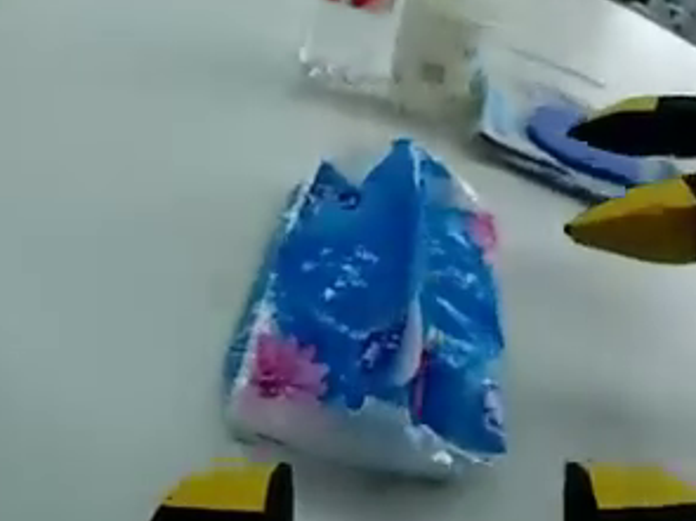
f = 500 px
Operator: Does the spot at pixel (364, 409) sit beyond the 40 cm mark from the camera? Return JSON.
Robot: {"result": false}
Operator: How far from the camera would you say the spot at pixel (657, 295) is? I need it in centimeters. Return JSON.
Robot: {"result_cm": 24.7}
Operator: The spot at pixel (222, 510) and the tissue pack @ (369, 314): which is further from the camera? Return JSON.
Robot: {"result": "tissue pack @ (369, 314)"}
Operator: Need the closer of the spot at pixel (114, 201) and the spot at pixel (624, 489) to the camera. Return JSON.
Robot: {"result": "spot at pixel (624, 489)"}
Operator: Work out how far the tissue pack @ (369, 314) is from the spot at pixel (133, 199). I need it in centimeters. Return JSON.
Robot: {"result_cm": 13.2}
